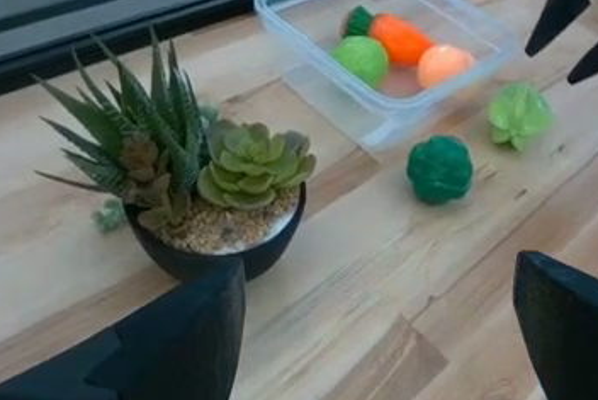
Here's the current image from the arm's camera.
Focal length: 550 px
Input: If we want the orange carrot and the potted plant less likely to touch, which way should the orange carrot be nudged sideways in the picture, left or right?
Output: right
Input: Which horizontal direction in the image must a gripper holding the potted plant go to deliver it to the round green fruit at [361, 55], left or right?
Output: right
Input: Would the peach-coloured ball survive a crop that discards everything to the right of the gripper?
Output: no
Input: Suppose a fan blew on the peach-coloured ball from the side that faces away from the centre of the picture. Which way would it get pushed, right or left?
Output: left
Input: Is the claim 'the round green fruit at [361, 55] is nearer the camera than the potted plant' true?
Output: no
